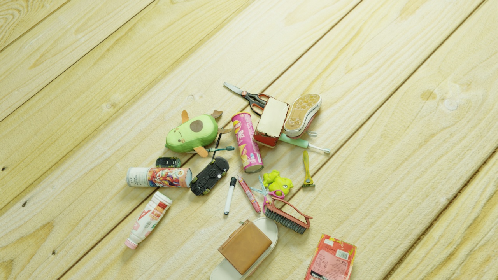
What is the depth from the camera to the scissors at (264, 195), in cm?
116.3
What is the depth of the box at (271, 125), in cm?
121.7
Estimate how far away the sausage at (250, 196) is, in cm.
118.7
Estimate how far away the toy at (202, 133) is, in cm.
127.5
